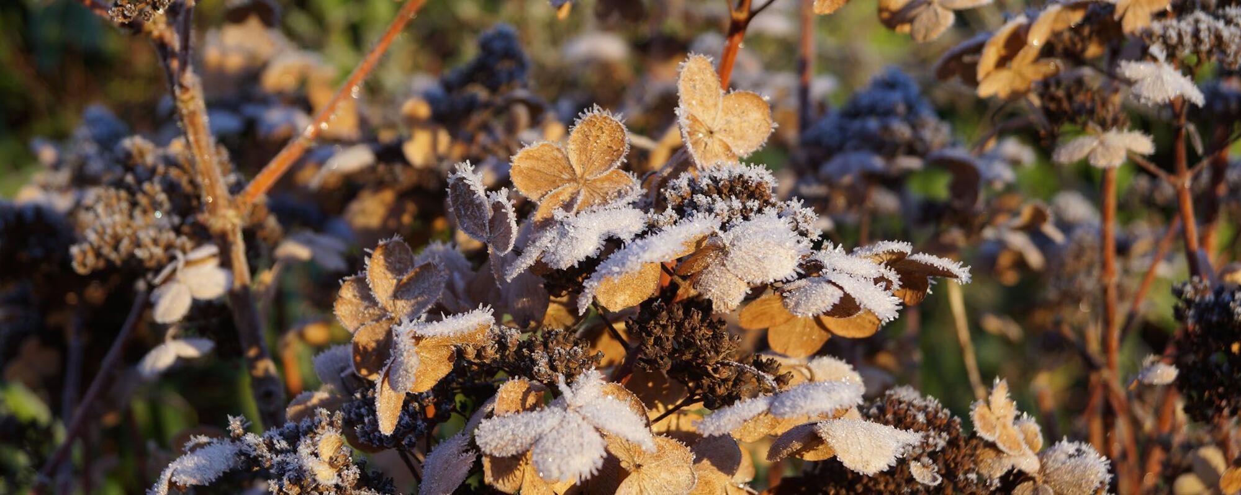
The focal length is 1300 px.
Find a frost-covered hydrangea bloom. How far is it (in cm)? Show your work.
Pixel: (566, 430)
Opposite edges: (478, 445), (645, 418)
Apparent span = sqrt((645 - 478)**2 + (445 - 418)**2) = 169 px
Physical span ~ 2.3 cm
Distance from the camera = focal length * physical span / apparent span = 1300 * 2.3 / 169 = 17.7 cm
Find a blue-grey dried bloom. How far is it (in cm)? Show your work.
Pixel: (880, 125)
Opposite edges: (802, 140), (937, 115)
Apparent span = sqrt((937 - 802)**2 + (140 - 115)**2) = 137 px
Physical span ~ 3.3 cm
Distance from the camera = focal length * physical span / apparent span = 1300 * 3.3 / 137 = 31.3 cm
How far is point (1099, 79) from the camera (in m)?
0.263
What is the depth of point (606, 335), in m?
0.213
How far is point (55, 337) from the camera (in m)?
0.308
